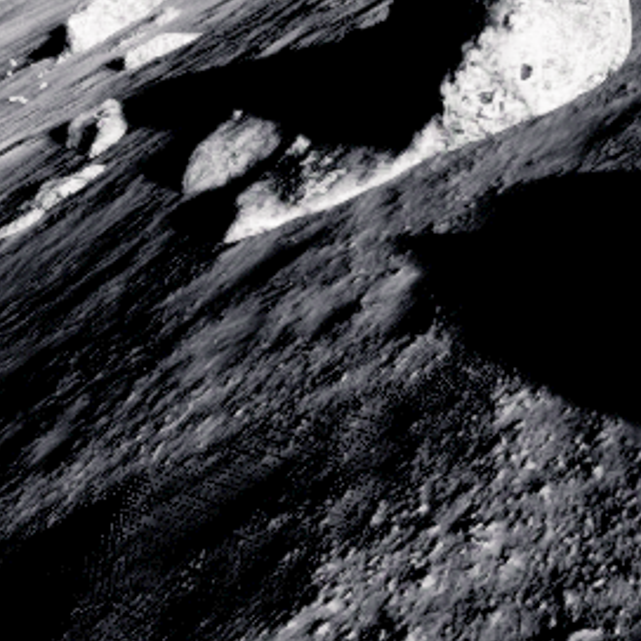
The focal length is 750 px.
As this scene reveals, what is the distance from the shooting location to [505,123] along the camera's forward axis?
30.9 feet

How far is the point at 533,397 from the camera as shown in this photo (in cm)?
561

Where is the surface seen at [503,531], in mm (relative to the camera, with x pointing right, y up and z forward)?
(1091, -1212, 4792)

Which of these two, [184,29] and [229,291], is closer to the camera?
[229,291]

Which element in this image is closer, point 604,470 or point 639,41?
point 604,470

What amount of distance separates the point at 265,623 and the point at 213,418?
2.80 meters

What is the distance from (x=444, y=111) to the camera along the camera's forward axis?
374 inches

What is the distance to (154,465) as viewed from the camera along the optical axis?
24.1 ft

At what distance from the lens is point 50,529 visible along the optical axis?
7.33 meters

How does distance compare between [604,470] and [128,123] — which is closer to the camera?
[604,470]

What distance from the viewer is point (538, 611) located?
14.1 ft

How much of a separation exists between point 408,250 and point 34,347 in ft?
20.0

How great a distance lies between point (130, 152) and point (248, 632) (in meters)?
15.1

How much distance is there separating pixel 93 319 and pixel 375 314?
518 cm

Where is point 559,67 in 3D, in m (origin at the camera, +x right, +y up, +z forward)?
(3.02, 3.19, 9.05)

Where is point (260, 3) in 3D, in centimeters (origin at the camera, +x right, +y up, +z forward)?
(-236, 1232, 2768)

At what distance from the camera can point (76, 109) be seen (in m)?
26.2

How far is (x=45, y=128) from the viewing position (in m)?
25.8

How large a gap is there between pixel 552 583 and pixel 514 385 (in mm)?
1679

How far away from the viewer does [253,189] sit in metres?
11.4

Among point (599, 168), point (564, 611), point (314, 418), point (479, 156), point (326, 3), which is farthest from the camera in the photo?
point (326, 3)

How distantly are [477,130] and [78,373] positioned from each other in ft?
19.5

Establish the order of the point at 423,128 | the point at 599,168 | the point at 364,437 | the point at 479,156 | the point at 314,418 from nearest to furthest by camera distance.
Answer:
the point at 364,437 < the point at 314,418 < the point at 599,168 < the point at 479,156 < the point at 423,128
